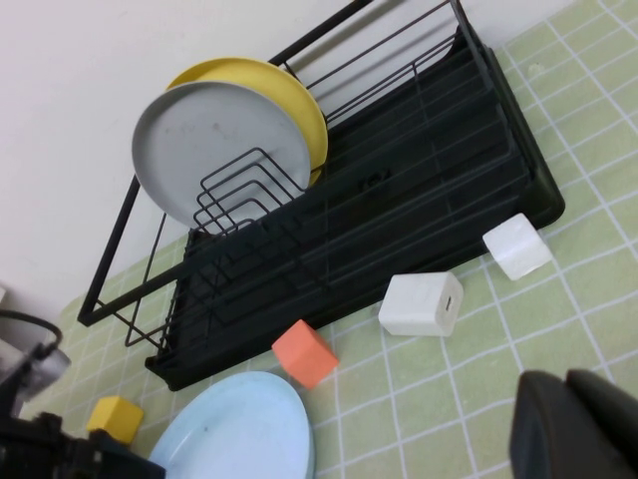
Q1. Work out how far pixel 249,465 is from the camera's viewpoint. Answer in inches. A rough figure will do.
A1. 19 in.

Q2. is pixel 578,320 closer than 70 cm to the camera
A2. Yep.

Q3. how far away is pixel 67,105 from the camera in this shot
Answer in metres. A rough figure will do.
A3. 0.72 m.

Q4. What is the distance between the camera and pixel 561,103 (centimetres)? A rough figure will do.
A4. 52 cm.

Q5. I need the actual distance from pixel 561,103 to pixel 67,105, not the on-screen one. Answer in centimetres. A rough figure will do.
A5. 54 cm.

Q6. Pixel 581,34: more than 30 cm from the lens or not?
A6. Yep.

